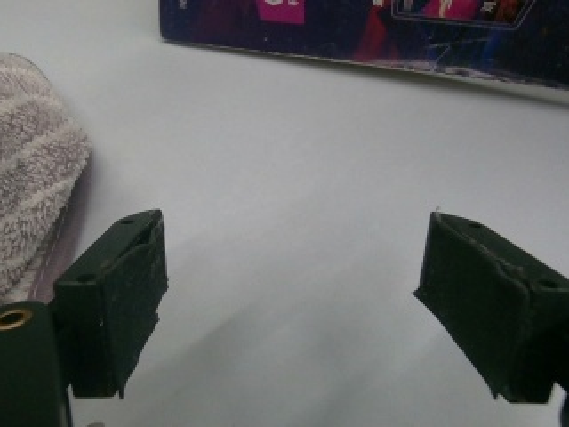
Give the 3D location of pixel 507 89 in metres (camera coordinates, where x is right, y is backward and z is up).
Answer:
(0.118, -0.213, 0.066)

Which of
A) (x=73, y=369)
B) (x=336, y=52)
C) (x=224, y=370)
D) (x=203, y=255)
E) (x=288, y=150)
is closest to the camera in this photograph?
(x=73, y=369)

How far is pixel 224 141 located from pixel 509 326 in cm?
13.2

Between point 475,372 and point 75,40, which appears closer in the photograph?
point 475,372

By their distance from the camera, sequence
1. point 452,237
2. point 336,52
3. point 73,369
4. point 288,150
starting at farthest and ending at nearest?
1. point 336,52
2. point 288,150
3. point 452,237
4. point 73,369

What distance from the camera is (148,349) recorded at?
4.46 inches

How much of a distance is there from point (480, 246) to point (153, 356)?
92mm

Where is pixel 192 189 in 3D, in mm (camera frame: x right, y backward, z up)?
(-37, -154, 10)

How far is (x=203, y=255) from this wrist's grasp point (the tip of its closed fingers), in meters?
0.038

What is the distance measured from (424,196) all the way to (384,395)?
8.1cm

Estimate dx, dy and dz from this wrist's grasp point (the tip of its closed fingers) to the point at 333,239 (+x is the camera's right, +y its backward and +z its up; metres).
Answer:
(0.017, -0.030, -0.002)

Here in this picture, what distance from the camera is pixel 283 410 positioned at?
107mm

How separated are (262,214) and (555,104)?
16.9cm

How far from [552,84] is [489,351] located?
0.173m

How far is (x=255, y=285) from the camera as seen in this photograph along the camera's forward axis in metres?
0.130

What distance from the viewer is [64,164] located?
12.2cm

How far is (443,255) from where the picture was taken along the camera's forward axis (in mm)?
91

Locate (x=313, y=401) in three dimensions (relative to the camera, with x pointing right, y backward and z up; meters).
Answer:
(0.008, -0.109, -0.053)

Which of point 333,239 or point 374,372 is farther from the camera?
point 333,239

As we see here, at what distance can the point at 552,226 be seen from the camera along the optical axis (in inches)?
6.13

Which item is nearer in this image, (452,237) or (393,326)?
(452,237)

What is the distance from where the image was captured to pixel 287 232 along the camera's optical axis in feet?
0.474

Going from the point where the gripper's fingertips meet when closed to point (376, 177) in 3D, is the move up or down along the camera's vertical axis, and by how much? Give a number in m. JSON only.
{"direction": "up", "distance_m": 0.023}

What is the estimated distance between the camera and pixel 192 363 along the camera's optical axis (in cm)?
11.2

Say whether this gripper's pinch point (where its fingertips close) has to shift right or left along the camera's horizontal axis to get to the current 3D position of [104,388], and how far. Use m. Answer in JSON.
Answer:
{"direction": "left", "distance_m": 0.032}

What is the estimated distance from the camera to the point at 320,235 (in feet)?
0.475

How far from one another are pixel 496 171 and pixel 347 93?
0.260ft
